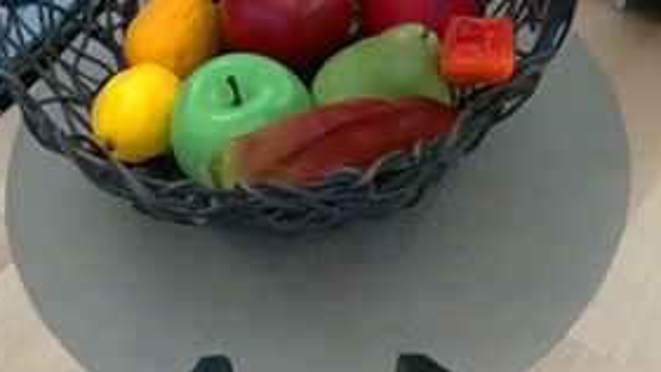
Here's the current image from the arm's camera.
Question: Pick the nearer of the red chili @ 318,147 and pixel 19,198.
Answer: red chili @ 318,147

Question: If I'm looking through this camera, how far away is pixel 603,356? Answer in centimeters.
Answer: 39.2

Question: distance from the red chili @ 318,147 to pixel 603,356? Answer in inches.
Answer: 7.2

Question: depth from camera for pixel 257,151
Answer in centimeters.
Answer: 35.3

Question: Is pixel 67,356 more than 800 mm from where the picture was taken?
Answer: no

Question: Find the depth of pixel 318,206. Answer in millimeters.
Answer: 353

